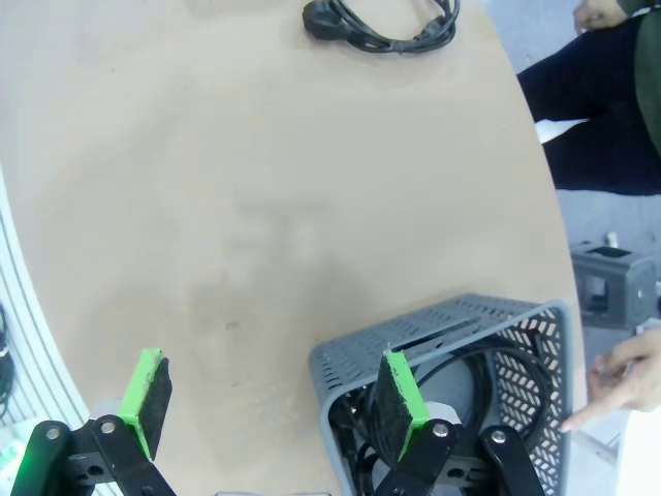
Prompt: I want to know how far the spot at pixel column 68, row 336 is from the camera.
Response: approx. 0.311 m

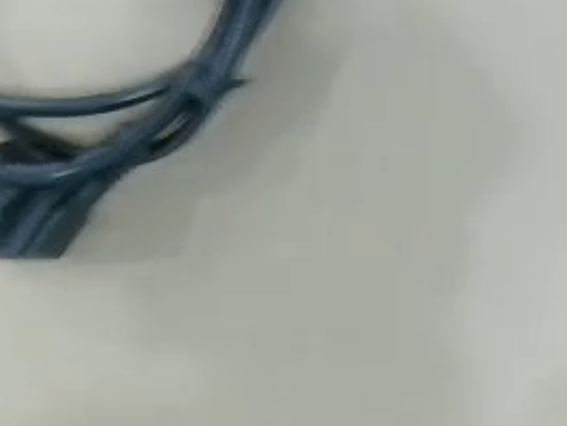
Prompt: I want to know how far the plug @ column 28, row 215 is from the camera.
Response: approx. 0.239 m

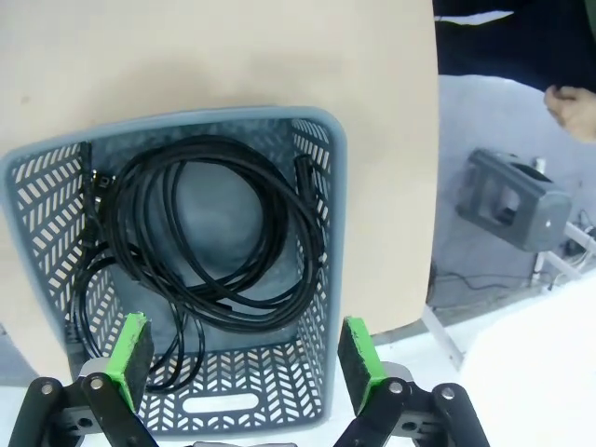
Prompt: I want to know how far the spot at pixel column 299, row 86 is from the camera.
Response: approx. 0.285 m

